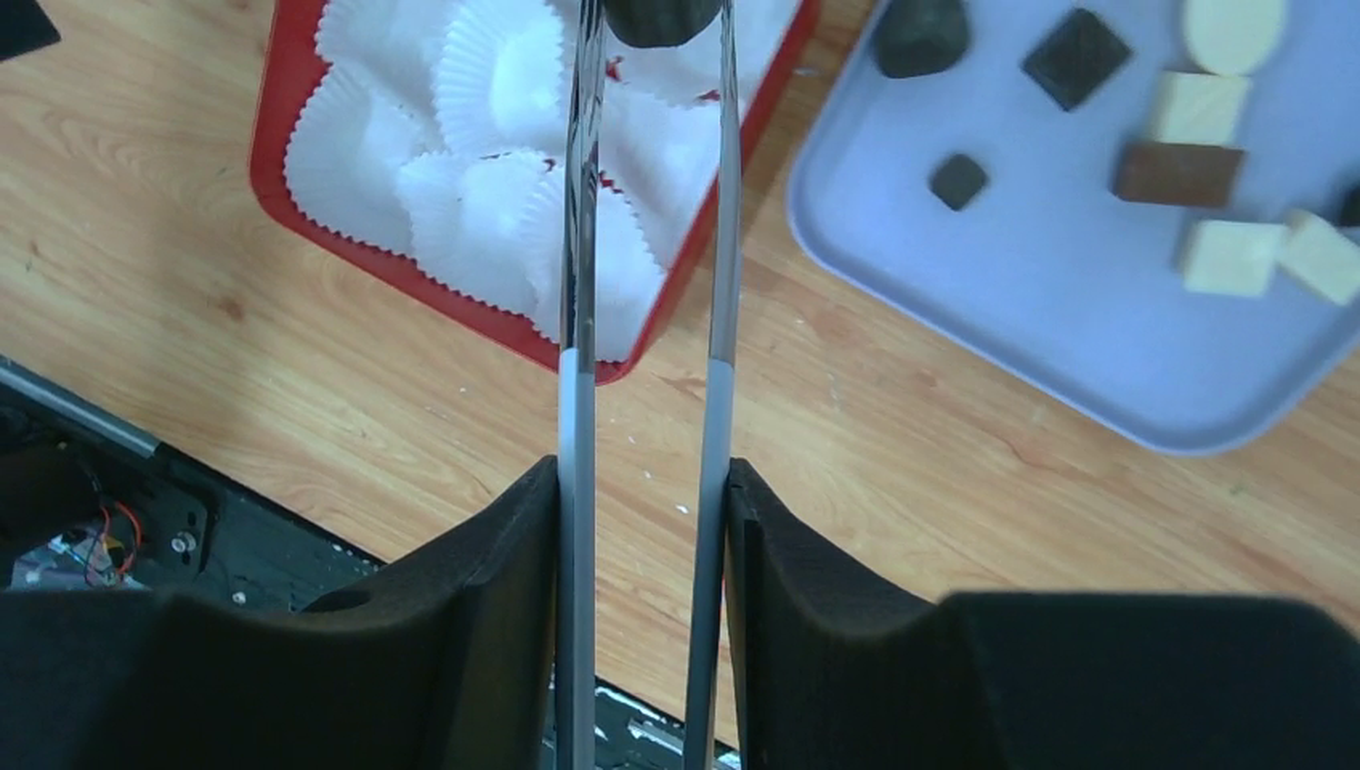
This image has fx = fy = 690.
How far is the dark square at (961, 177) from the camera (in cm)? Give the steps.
Real size: about 1.9 cm
Endpoints: (940, 199), (976, 163)
Apparent size = sqrt((976 - 940)^2 + (199 - 163)^2) = 51 px
Distance from the camera = focal length * real size / apparent size = 690 * 1.9 / 51 = 25.7 cm
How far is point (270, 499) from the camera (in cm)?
43.6
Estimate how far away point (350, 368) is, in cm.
38.2
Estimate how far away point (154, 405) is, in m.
0.423
